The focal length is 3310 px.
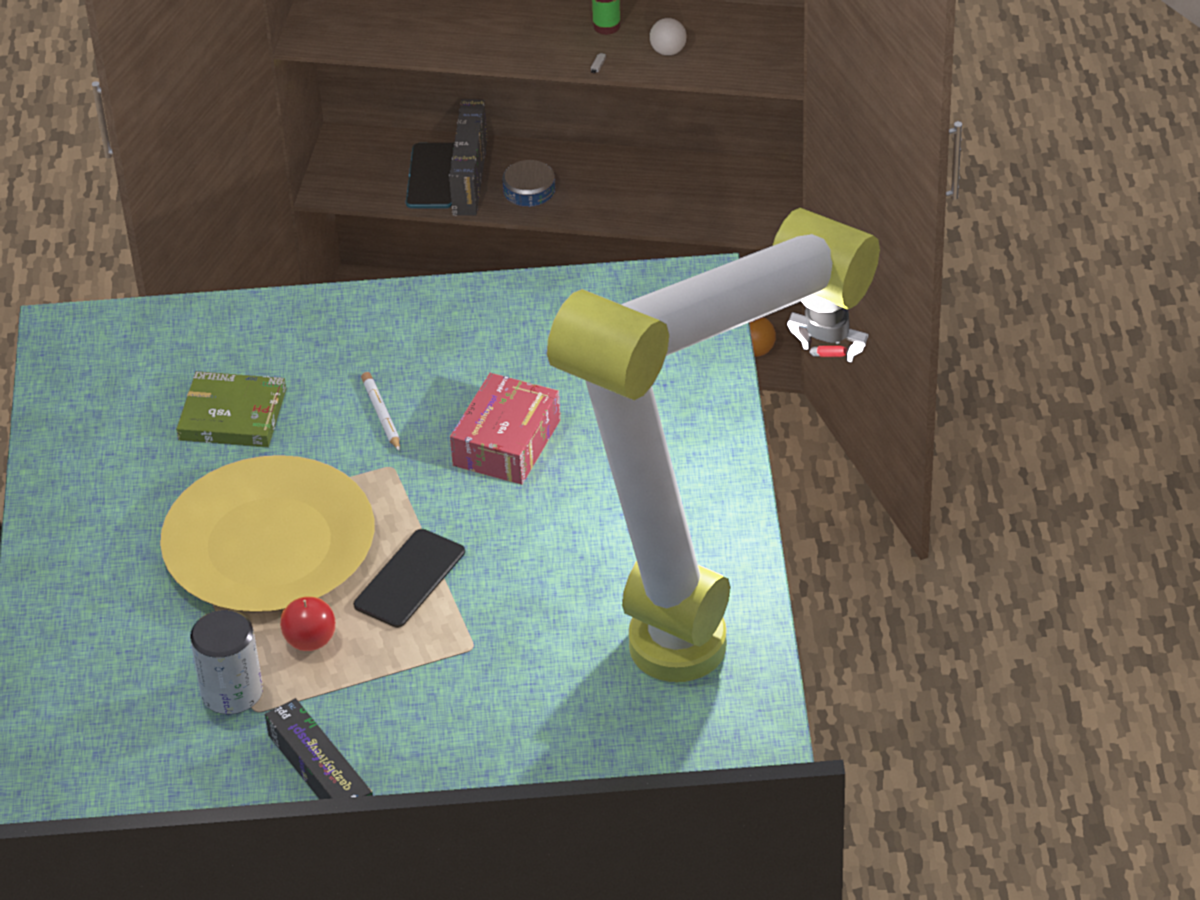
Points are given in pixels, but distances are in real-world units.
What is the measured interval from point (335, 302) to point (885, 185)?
0.925 m

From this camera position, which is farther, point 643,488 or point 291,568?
point 291,568

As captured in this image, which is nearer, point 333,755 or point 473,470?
point 333,755

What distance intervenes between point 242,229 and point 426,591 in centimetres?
140.5

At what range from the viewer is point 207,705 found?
3909mm

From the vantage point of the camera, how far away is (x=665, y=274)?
14.534 feet

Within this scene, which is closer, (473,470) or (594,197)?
(473,470)

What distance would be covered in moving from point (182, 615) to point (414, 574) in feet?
0.939

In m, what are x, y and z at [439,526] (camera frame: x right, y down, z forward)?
(-0.200, 0.095, 4.116)

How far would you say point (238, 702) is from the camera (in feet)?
12.768

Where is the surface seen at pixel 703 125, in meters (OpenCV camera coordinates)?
(0.170, -0.533, 5.436)

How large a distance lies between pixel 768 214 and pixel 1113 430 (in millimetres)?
674

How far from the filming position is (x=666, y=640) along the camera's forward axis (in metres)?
3.905

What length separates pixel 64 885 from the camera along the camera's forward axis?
358.8 centimetres

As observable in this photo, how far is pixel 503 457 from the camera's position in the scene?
4138 millimetres

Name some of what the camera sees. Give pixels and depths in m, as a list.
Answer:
- box [313,753]: 3.812 m
- phone [409,578]: 4.041 m

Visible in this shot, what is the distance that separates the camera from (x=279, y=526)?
4117 millimetres

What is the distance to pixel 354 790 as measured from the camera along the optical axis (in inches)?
148.46
